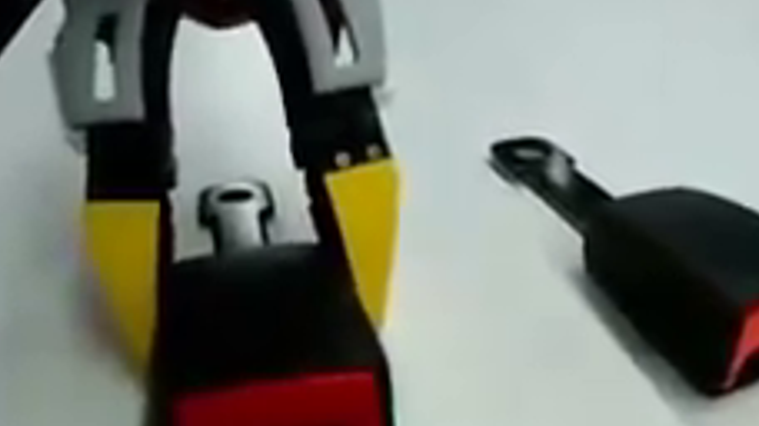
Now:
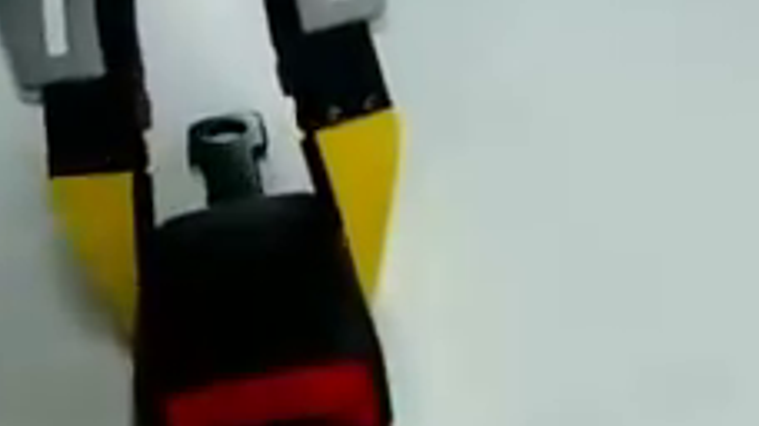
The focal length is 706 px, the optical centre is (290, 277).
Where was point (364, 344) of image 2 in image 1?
moved
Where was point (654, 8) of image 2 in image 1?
out of view
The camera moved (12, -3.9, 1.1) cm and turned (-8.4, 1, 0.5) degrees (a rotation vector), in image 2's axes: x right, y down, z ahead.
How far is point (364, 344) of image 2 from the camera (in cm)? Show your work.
Match in image 1: it moved, so can't triangulate
Depth ≈ 13.5 cm
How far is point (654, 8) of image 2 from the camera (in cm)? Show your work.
Match in image 1: out of view, so can't triangulate
Depth ≈ 32.7 cm
